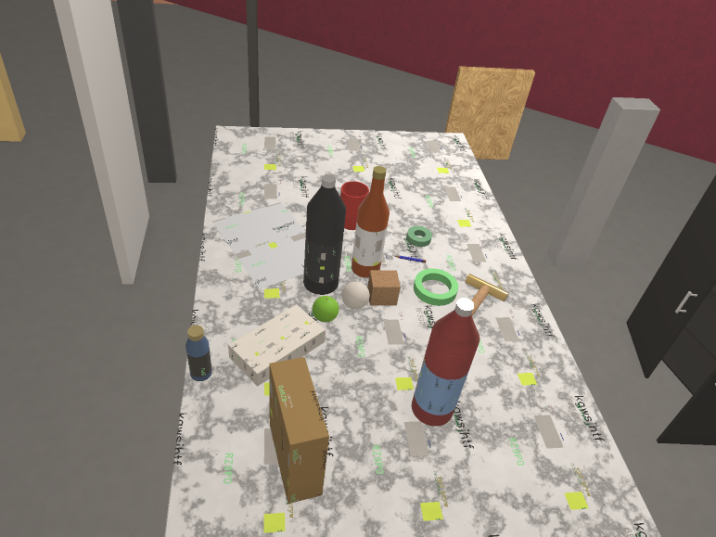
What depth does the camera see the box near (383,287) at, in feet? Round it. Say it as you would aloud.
Four feet
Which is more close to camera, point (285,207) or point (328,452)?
Point (328,452)
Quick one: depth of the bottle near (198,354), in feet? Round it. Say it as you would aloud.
Four feet
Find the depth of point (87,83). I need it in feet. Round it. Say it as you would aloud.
Six feet
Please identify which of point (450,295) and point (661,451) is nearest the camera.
Point (450,295)
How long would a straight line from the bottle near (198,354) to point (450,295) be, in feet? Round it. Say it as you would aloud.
Two feet
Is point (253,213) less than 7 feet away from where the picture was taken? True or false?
True
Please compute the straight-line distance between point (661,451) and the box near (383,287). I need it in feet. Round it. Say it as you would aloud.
Five feet
